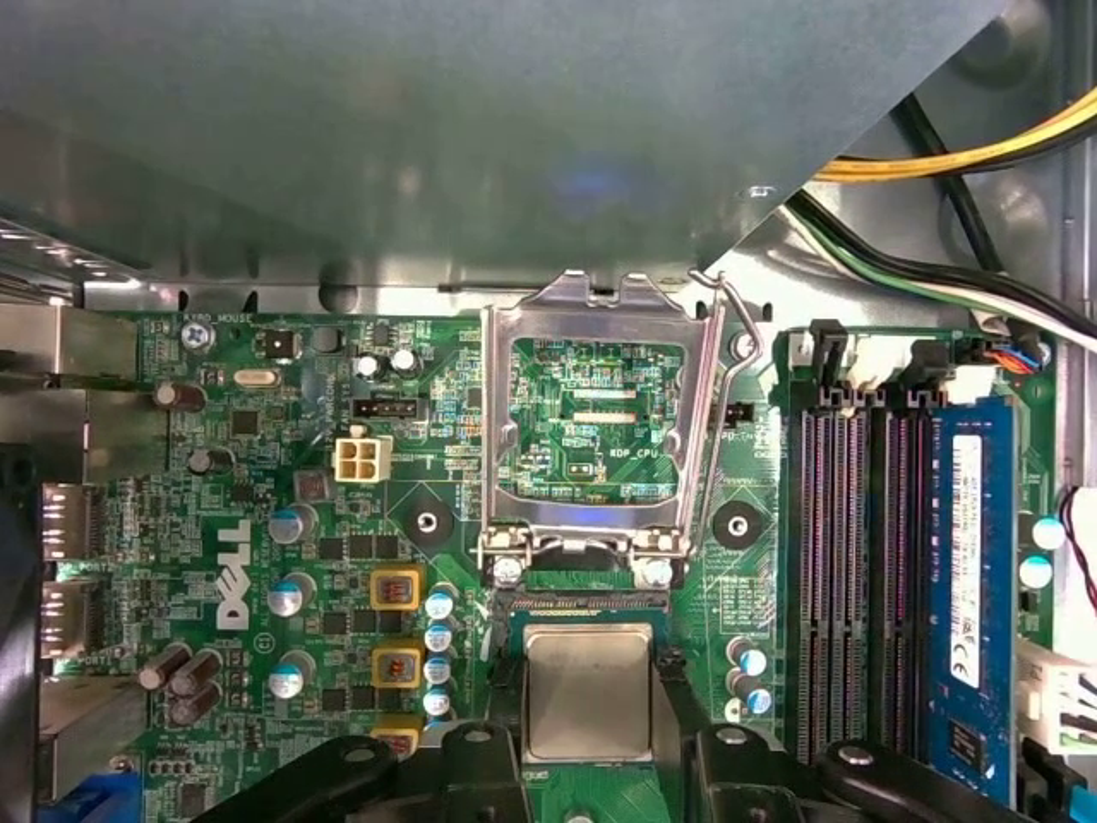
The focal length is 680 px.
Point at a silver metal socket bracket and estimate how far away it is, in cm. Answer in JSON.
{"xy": [523, 527], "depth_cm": 16.0}
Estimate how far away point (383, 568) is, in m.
0.159
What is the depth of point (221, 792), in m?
0.162
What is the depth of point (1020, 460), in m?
0.169
